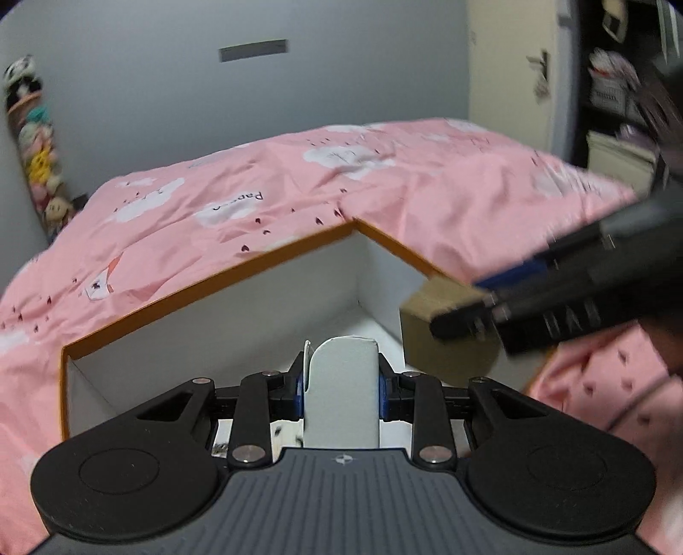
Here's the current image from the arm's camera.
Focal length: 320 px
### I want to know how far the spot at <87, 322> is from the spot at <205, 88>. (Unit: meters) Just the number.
1.814

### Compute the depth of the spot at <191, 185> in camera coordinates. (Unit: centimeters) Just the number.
65.6

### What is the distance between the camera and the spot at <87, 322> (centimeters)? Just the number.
31.3

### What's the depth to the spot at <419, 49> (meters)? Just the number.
1.822

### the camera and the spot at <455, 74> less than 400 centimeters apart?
Yes.

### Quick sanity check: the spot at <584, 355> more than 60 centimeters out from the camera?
No.

